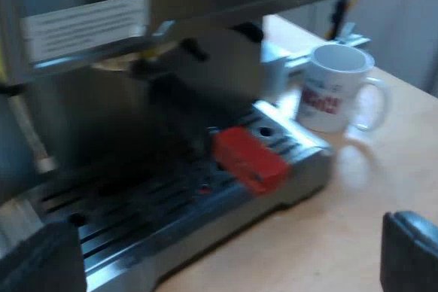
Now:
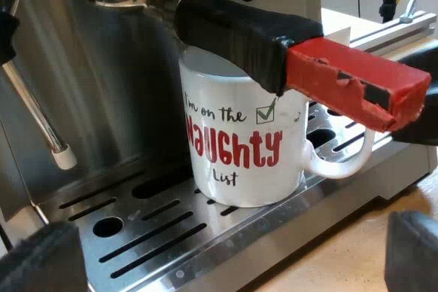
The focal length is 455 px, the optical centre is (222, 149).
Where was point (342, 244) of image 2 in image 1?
[253, 236]
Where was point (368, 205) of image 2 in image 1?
[274, 208]
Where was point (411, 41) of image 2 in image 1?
hidden
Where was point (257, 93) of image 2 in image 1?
hidden
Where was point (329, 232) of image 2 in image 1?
[244, 227]
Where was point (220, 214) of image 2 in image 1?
[164, 213]
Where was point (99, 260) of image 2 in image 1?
hidden
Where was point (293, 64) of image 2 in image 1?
[214, 145]
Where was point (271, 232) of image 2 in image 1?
[199, 229]
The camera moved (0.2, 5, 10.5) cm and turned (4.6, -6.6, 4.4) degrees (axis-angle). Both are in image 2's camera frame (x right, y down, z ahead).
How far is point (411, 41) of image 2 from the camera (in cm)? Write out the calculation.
Match in image 1: hidden, so can't triangulate
Estimated depth ≈ 66.8 cm
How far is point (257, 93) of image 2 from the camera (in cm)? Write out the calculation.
Match in image 1: hidden, so can't triangulate
Estimated depth ≈ 25.9 cm
